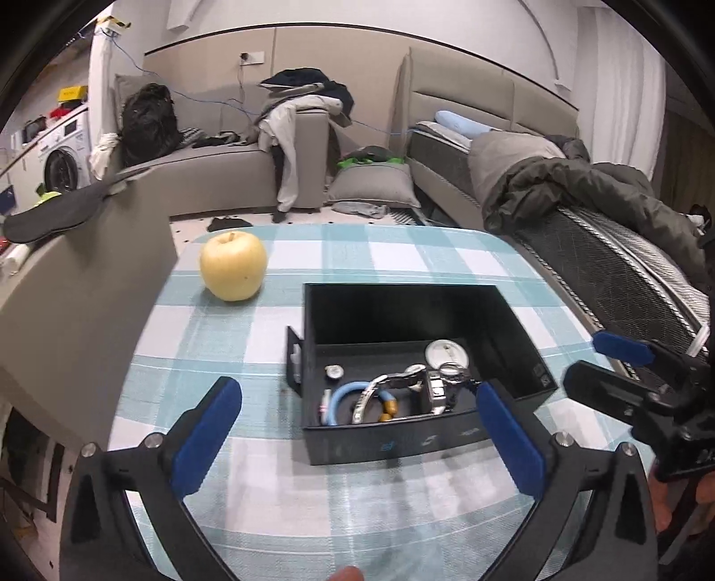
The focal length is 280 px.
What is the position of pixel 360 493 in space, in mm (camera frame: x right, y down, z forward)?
(2, 129, 156)

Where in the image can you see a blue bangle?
(338, 396)

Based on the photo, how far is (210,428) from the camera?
0.244 feet

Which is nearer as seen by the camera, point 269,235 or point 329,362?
point 329,362

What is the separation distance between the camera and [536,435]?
0.204 feet

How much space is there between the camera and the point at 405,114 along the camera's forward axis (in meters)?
1.42

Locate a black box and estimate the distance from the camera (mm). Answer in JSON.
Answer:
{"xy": [402, 440], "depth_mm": 147}

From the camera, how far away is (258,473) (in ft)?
0.52

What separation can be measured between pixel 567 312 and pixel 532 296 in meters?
0.07

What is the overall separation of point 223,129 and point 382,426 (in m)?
1.80

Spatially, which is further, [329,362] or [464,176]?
[464,176]

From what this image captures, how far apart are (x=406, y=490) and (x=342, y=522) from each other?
0.05m

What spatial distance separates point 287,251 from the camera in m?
0.37

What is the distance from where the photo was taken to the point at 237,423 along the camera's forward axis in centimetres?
18.4

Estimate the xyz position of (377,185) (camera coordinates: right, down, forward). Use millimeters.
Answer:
(101, -601, 1294)

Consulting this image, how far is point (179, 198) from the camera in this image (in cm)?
107.2

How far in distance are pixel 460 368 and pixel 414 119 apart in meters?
1.75

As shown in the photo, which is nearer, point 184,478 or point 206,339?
point 184,478

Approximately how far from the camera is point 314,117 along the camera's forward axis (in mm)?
968
